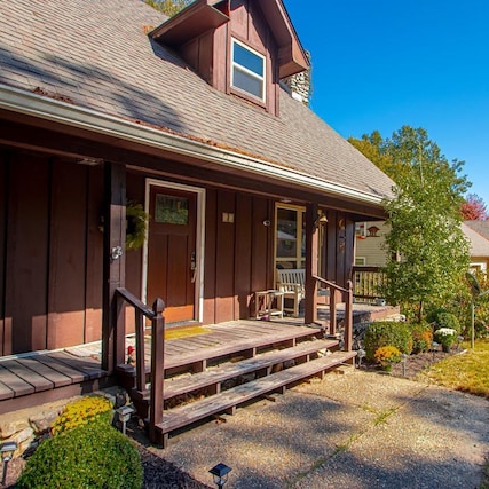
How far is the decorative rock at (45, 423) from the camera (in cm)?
324.0
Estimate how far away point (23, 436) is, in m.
3.135
